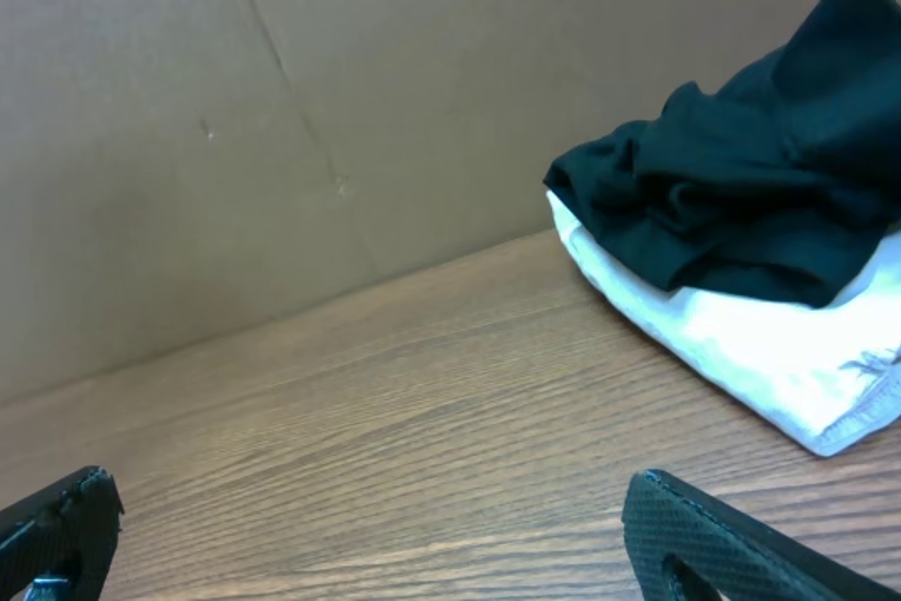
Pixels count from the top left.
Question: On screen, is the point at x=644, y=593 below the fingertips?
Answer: yes

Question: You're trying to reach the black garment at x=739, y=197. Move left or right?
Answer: right

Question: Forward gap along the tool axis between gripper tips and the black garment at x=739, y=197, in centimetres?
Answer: 21.1

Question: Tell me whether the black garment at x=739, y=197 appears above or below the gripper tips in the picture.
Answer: above

